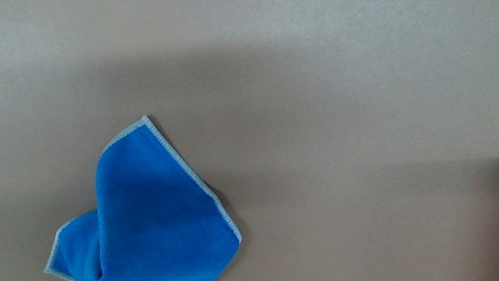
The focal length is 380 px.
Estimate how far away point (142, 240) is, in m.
0.32
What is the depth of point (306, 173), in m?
0.34
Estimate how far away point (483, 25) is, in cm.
28.2
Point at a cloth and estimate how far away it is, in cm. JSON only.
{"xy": [160, 236], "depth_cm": 33.1}
